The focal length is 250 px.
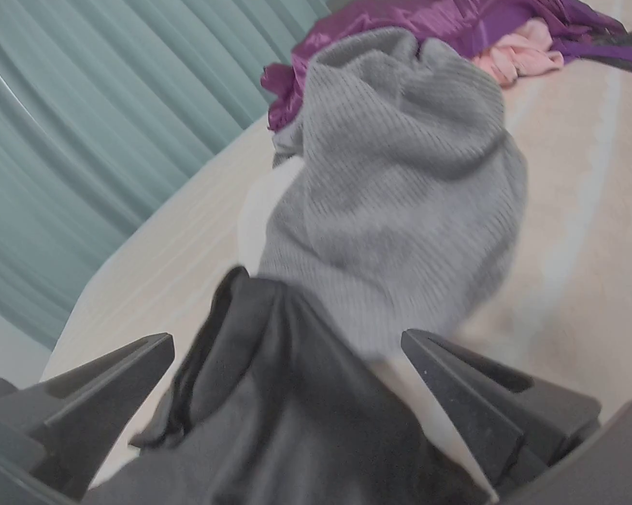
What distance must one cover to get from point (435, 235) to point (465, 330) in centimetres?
5.4

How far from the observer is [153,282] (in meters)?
0.376

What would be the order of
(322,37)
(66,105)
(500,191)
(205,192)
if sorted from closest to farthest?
(500,191) → (322,37) → (205,192) → (66,105)

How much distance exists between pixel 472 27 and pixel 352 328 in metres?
0.281

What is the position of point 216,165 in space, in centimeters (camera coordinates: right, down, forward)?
(-32.0, -27.7, 73.4)

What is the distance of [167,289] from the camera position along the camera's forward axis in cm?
32.0

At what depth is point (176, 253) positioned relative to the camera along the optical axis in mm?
395

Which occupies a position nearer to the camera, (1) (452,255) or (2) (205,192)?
(1) (452,255)

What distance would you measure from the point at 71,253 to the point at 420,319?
1.827 meters

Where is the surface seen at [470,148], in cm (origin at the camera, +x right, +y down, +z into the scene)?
(6.6, -4.1, 9.2)

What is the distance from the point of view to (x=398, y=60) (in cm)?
10.7

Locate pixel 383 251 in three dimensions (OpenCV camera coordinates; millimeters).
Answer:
(28, 0, 103)

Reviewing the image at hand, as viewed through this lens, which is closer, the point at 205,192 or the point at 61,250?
the point at 205,192

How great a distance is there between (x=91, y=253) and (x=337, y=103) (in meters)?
1.725

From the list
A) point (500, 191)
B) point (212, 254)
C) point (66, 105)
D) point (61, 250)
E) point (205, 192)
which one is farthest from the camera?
point (61, 250)

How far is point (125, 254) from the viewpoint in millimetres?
747

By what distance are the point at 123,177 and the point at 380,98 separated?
56.13 inches

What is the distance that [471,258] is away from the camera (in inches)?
3.44

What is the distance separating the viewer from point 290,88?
21.3 cm

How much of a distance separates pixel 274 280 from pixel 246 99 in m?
1.266

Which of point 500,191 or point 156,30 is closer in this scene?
point 500,191

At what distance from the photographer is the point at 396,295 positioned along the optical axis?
0.100 m

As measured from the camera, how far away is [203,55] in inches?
34.63
